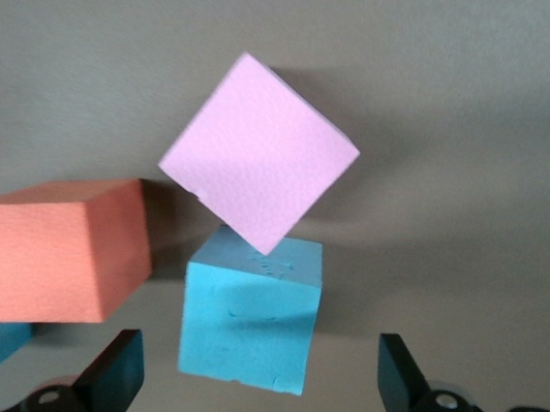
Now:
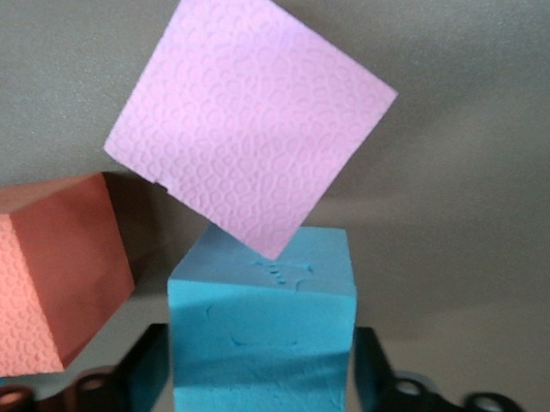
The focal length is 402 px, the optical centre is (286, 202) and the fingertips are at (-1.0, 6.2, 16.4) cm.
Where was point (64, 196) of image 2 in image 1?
[115, 194]
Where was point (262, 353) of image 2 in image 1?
[249, 324]
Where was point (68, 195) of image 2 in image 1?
[118, 193]
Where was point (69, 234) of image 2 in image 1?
[115, 223]
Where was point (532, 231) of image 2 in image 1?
[464, 260]
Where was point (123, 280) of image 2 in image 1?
[145, 264]
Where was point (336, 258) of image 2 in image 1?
[311, 262]
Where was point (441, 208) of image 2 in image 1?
[396, 234]
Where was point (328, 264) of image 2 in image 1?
[304, 265]
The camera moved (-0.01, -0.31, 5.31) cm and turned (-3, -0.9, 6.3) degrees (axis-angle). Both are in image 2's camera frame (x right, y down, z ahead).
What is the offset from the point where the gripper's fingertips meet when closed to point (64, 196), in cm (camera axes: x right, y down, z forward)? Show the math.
Same point in image 1: (115, 194)
Lens distortion: small
With the camera's turn undone = (115, 194) rotated by (3, 0.9, -6.3) degrees = (121, 191)
Parallax in x = 121 - 64 = 57 px
Pixels from centre = 121 - 286 = -165 px
Depth = (focal length * move right - pixels from centre * move ahead) / parallax = (402 * (-0.01) - (-165) * 5.31) / 57 = (-4.02 - (-876.15)) / 57 = 872.13 / 57 = 15.3 cm
Right of the camera = (x - centre x) * depth / focal length = (64 - 286) * 15.3 / 402 = -8.4 cm
Down from the camera = (y - centre y) * depth / focal length = (196 - 202) * 15.3 / 402 = -0.2 cm
From the fingertips = (right, down, depth) - fingertips = (-8.4, -0.2, 15.3) - (-1.0, 6.2, 16.4) = (-7.4, -6.4, -1.1) cm
Between the fingers? no
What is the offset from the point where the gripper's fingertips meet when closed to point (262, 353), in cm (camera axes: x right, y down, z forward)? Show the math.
Same point in image 1: (249, 324)
Lens distortion: small
With the camera's turn undone = (249, 324) rotated by (3, 0.9, -6.3) degrees = (268, 304)
Parallax in y = 304 - 353 = -49 px
Pixels from centre = 304 - 202 = 102 px
Depth = (focal length * move down - pixels from centre * move ahead) / parallax = (402 * (-0.31) - 102 * 5.31) / (-49) = (-124.62 - 541.62) / (-49) = -666.24 / (-49) = 13.6 cm
Right of the camera = (x - centre x) * depth / focal length = (262 - 286) * 13.6 / 402 = -0.8 cm
Down from the camera = (y - centre y) * depth / focal length = (353 - 202) * 13.6 / 402 = 5.1 cm
From the fingertips = (right, down, depth) - fingertips = (-0.8, 5.1, 13.6) - (-1.0, 6.2, 16.4) = (0.2, -1.1, -2.8) cm
Between the fingers? maybe
